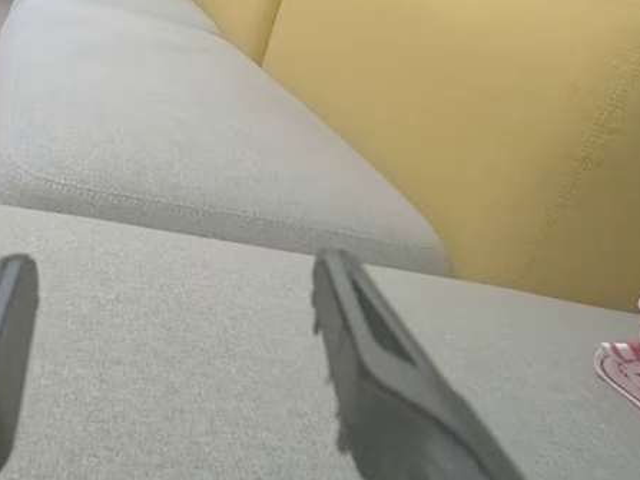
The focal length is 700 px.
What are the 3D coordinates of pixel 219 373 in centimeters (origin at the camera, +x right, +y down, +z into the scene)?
(-5.5, 7.2, 38.1)

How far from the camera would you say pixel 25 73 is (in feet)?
2.95

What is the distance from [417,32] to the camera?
3.726 feet

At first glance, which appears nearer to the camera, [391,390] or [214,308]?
[391,390]

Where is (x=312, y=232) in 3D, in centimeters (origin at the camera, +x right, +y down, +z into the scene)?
(-1.0, -0.8, 78.6)

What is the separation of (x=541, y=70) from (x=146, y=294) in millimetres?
615

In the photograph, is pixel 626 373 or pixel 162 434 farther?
pixel 626 373

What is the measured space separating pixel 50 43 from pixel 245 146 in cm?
44.8

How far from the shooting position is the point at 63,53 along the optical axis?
1.00 m

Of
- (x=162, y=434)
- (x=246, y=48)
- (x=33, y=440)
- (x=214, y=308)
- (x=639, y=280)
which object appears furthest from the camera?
(x=246, y=48)

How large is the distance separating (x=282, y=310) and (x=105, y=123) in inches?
16.07

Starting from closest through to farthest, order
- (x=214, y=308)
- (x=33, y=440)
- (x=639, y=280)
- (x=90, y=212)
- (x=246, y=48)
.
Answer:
(x=33, y=440)
(x=214, y=308)
(x=90, y=212)
(x=639, y=280)
(x=246, y=48)

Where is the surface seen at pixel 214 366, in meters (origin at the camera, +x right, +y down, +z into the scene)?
(-0.058, 0.069, 0.384)

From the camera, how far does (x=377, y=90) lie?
1.20 meters

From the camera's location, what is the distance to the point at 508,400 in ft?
1.53

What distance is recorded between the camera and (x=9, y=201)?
0.65 metres

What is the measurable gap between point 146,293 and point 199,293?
1.52 inches

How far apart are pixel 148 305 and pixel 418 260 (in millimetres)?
493

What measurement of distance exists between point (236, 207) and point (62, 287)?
1.153 feet

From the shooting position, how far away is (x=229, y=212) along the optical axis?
735mm

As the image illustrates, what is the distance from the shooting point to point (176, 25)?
1582mm

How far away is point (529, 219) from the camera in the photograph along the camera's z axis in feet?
2.83

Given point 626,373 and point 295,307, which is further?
point 626,373
